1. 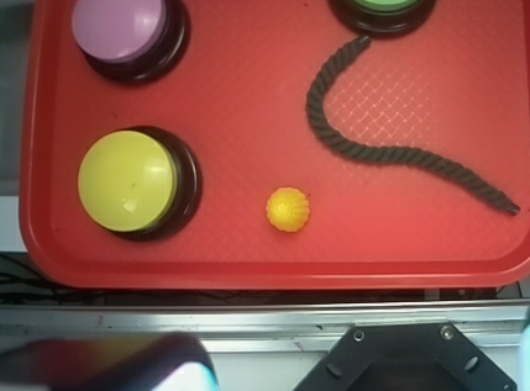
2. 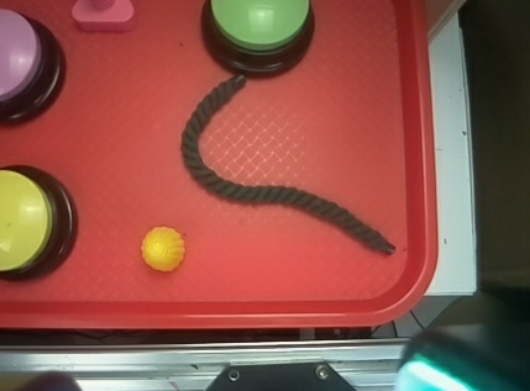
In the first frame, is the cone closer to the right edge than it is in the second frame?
yes
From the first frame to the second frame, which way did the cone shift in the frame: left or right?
left
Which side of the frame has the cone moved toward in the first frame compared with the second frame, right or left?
right
